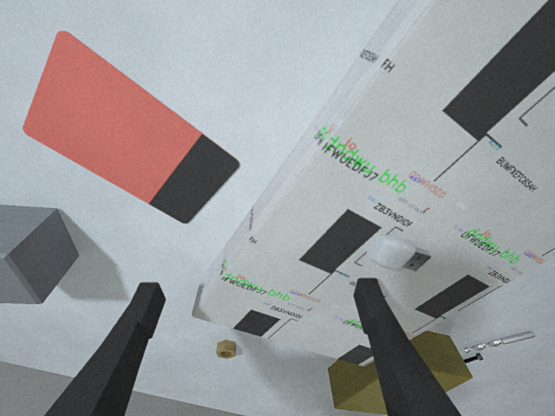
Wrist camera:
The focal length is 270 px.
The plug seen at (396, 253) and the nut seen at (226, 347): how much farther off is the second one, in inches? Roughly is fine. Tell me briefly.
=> Looks like 4 in.
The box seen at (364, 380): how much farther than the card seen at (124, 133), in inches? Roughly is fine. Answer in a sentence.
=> Depth difference is 4 in.
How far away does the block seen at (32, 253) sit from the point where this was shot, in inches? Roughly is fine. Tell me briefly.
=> Looks like 5 in.
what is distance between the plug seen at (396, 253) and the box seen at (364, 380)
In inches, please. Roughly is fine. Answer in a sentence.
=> I get 6 in.
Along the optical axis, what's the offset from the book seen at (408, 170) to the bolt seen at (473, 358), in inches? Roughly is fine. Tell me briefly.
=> Roughly 6 in farther from the camera.
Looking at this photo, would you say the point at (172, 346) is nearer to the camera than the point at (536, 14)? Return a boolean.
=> False
